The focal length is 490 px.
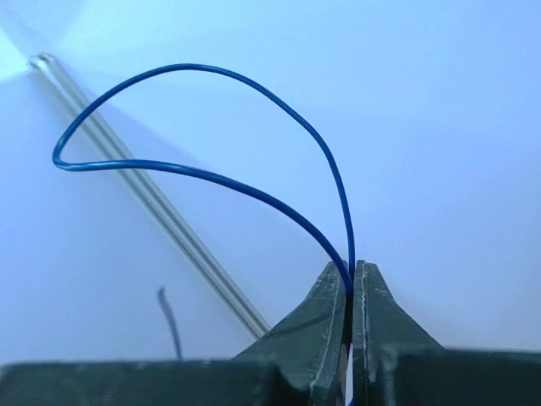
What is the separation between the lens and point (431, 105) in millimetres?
518

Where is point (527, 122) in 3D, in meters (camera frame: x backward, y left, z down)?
(-0.489, -0.275, -0.087)

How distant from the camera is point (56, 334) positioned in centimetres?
59.8

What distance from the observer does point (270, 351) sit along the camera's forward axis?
8.1 cm

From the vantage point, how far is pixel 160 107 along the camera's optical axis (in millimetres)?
685

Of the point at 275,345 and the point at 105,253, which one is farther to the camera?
the point at 105,253

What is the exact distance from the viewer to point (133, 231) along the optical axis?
0.72 metres

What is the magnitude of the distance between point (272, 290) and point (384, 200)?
290 millimetres

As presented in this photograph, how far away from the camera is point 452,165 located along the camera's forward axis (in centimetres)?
54.1

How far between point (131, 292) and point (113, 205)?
0.12 meters

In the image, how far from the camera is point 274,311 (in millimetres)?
832

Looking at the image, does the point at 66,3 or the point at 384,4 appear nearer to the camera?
the point at 384,4

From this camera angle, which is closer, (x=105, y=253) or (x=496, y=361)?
(x=496, y=361)

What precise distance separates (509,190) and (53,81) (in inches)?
23.16

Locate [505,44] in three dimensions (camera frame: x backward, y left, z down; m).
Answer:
(-0.463, -0.235, -0.160)

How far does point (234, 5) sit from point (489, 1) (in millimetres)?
271

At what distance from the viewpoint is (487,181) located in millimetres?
535
